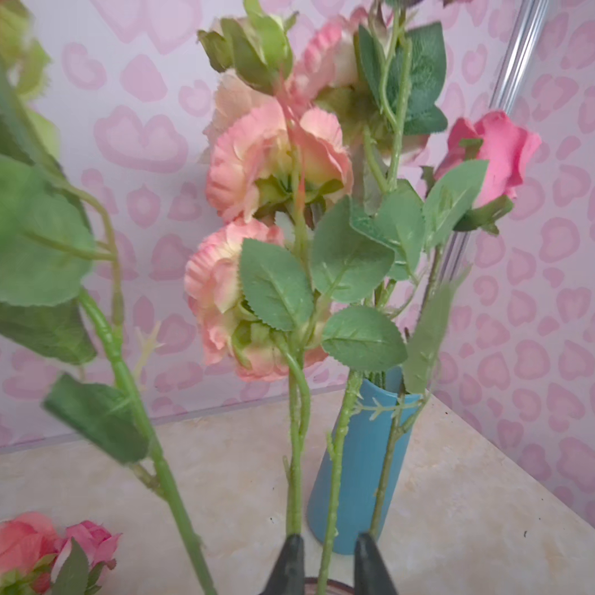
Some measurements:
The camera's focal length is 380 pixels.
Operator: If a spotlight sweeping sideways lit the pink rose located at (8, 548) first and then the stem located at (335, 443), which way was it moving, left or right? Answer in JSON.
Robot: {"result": "right"}
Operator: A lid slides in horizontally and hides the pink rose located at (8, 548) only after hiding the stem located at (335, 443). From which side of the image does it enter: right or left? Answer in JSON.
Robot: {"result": "right"}
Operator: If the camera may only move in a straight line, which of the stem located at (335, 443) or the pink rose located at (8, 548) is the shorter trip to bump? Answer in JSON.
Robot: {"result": "the stem"}
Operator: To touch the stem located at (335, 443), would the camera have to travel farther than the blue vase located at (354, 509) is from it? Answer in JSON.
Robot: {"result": "no"}
